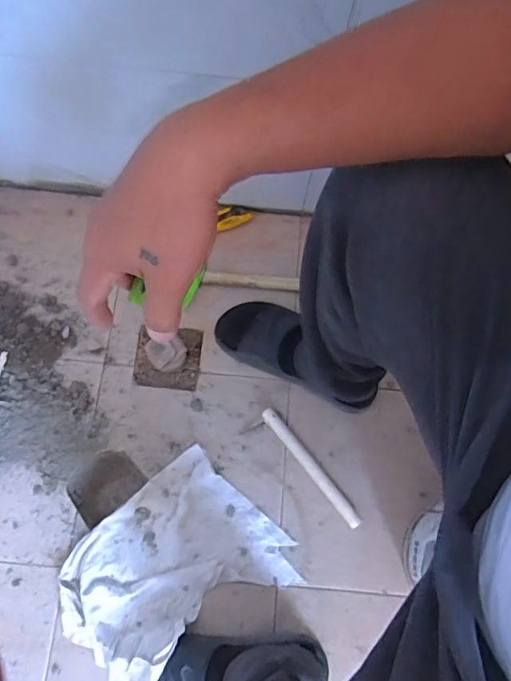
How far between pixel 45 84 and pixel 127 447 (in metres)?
0.519

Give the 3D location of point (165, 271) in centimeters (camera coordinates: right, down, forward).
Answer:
(-5.3, -4.1, 29.3)

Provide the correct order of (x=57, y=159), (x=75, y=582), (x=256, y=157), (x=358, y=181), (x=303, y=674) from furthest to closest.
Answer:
(x=57, y=159) → (x=75, y=582) → (x=303, y=674) → (x=358, y=181) → (x=256, y=157)

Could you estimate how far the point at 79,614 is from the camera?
0.691 meters

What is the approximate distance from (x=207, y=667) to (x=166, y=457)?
0.282 m

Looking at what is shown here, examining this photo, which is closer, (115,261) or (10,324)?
(115,261)

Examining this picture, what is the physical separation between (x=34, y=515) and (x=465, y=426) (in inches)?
24.89

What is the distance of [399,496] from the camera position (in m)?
0.761

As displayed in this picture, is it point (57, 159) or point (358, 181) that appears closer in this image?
point (358, 181)

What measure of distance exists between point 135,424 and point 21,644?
1.101ft

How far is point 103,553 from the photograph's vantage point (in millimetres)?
712

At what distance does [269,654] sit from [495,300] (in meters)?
0.484

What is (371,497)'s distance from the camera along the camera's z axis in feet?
2.484

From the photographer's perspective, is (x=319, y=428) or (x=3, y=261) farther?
(x=3, y=261)

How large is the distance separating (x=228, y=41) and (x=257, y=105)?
380 mm

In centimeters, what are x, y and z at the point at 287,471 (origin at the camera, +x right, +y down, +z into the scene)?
(4.9, 20.3, 77.0)

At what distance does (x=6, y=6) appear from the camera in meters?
0.551

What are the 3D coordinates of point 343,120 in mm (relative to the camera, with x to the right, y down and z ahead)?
(49, -123, 278)

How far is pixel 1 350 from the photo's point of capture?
31.27 inches

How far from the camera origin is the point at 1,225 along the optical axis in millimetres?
889

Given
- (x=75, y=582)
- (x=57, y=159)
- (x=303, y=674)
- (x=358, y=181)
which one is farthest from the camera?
(x=57, y=159)

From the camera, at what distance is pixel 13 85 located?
0.661 metres

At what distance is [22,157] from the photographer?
0.813 m
